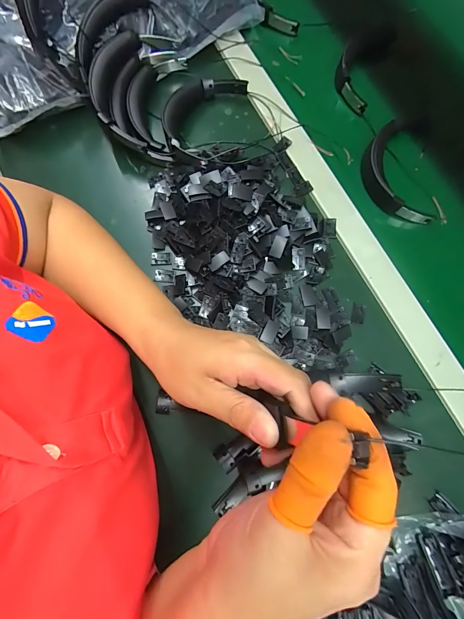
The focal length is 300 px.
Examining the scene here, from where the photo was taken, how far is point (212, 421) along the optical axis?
1.107 feet

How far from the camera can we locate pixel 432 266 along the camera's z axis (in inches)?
18.87

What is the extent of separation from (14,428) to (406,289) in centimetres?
39.3

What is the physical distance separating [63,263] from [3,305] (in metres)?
0.094

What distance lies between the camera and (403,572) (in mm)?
301

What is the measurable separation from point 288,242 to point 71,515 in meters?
0.317

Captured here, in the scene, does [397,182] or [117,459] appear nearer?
[117,459]

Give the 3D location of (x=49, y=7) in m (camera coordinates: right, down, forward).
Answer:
(-0.215, -0.355, 0.359)

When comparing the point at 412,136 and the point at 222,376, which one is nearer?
the point at 222,376

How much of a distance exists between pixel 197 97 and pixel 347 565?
50.0 cm

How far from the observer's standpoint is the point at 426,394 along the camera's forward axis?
0.337 meters

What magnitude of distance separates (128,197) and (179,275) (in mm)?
129

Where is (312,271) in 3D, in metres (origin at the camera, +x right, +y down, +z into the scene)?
(0.097, -0.046, 0.369)

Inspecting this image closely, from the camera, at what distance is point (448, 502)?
0.310 meters

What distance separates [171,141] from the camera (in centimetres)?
36.2

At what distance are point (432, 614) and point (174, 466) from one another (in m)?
0.277

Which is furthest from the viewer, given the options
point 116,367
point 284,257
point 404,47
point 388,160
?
point 404,47

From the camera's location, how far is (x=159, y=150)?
384 mm

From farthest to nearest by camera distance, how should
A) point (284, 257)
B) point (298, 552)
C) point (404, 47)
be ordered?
point (404, 47)
point (284, 257)
point (298, 552)

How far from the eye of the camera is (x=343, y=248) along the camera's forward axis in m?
0.384

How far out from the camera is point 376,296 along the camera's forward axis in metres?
0.373

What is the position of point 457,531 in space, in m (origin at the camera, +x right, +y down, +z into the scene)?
(0.217, 0.214, 0.294)

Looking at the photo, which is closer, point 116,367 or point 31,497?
point 31,497
